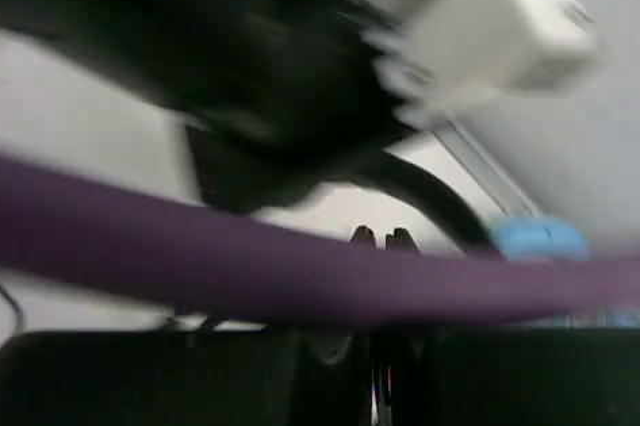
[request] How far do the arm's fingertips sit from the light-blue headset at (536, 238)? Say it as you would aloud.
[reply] three hundred sixty-nine millimetres
